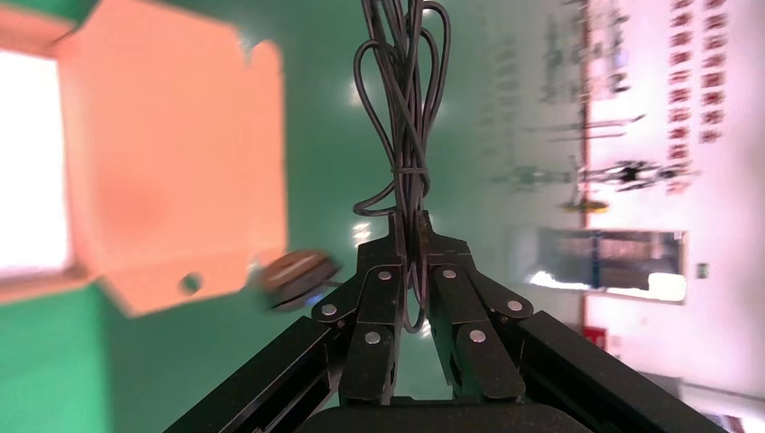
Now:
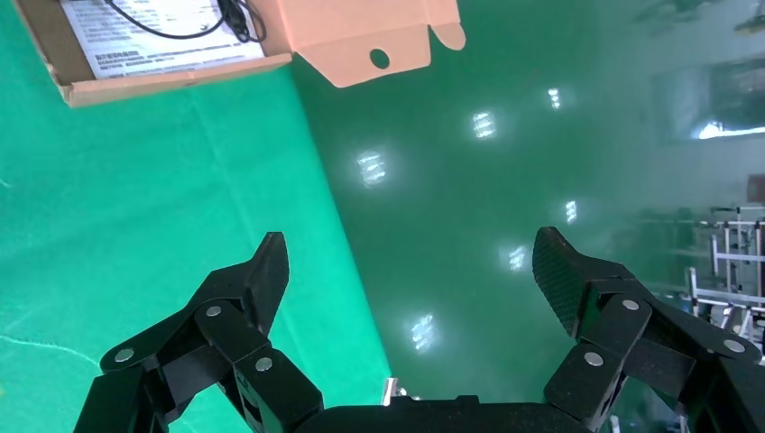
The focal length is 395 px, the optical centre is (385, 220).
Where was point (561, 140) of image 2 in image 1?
hidden
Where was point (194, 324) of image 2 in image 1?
on the gripper
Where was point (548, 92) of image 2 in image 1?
hidden
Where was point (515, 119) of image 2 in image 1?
hidden
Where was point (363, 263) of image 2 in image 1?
out of view
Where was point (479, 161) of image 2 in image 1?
hidden
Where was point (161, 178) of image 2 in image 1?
out of view
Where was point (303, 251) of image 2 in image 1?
out of view
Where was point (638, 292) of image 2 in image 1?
on the gripper
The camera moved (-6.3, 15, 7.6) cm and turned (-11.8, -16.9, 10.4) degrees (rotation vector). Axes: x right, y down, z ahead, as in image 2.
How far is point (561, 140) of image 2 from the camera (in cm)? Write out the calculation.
Match in image 1: hidden, so can't triangulate
Estimated depth: about 78.4 cm
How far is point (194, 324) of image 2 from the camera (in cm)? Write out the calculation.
Match in image 1: it moves with the camera, so can't triangulate
Estimated depth: about 10.2 cm
